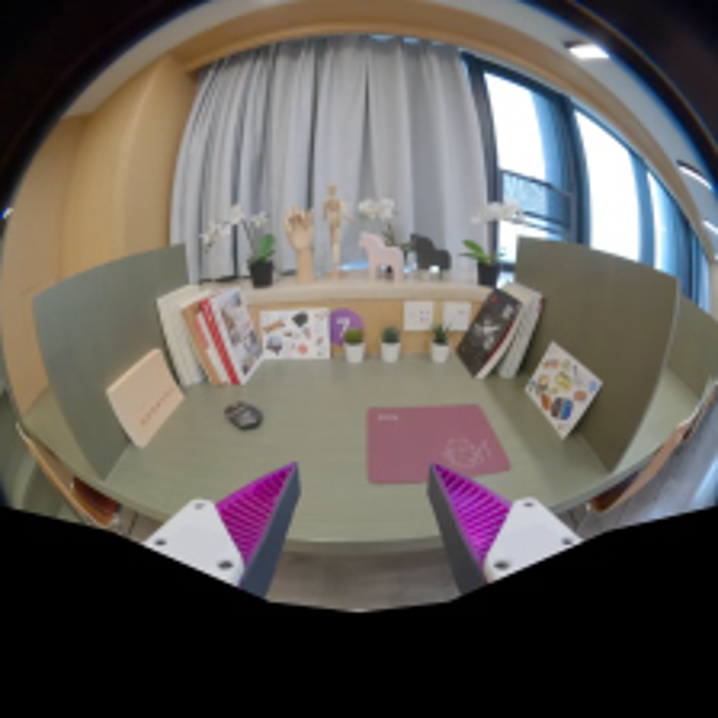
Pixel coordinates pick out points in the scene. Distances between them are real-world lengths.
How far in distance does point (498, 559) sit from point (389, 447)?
0.456 metres

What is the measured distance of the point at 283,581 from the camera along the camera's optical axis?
77.6cm

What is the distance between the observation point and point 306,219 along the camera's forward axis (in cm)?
75.5

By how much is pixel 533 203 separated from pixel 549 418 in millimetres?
1215

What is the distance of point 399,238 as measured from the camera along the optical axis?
1048 millimetres

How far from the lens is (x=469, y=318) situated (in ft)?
2.712

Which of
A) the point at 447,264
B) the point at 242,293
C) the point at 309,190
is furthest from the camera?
the point at 309,190

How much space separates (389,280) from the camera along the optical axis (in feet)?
2.809

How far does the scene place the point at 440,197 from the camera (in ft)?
3.237

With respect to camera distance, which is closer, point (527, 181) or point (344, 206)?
point (344, 206)

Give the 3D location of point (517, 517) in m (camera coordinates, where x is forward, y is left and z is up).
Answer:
(0.082, -0.061, -0.062)

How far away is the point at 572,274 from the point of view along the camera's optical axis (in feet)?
1.585

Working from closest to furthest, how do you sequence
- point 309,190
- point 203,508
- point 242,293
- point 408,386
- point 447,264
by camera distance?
point 203,508 → point 408,386 → point 242,293 → point 447,264 → point 309,190

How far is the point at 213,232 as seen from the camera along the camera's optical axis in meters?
0.704

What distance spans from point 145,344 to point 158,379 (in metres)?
0.099

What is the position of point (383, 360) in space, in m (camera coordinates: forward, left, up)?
(0.829, -0.069, -0.007)

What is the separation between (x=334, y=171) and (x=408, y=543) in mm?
1229

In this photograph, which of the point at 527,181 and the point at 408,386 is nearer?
the point at 408,386

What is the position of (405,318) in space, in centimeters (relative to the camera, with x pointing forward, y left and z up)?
(82.5, -13.6, 11.7)

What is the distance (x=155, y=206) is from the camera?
2.618ft

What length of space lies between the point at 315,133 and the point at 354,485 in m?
1.233

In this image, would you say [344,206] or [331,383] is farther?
[344,206]

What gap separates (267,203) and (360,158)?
1.447 ft
